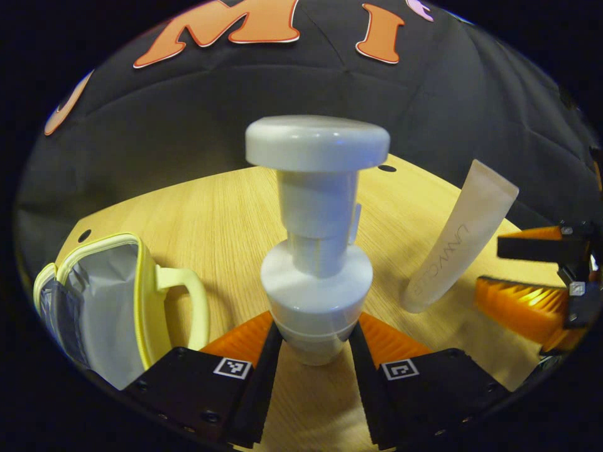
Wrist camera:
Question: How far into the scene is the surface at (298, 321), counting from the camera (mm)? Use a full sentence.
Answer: The estimated depth of the surface at (298, 321) from the camera is 79mm.

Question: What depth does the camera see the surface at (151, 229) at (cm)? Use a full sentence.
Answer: The surface at (151, 229) is at a depth of 29cm.

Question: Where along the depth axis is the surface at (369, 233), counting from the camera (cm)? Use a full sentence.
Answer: The range from the camera to the surface at (369, 233) is 26cm.

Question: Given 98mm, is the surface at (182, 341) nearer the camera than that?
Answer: No

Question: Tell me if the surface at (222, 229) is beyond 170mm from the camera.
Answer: Yes

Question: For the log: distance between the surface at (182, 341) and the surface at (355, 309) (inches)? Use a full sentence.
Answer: The direct distance between the surface at (182, 341) and the surface at (355, 309) works out to 8in.

